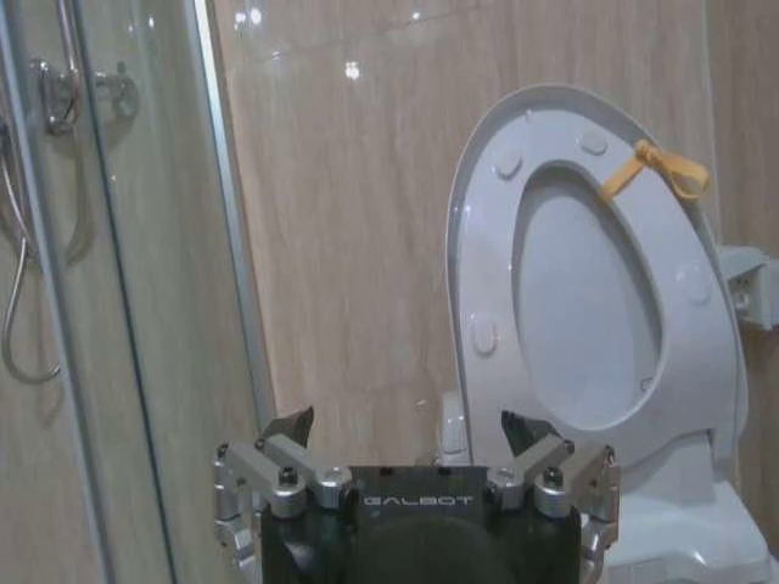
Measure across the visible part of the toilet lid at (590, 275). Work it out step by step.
Actual size ≈ 35.3 cm
Opposite edges: (449, 288), (714, 264)
Size in the image = √((714 − 449)² + (288 − 264)²) = 266 px
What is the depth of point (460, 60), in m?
0.828
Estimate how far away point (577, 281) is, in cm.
59.9
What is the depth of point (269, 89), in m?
0.845
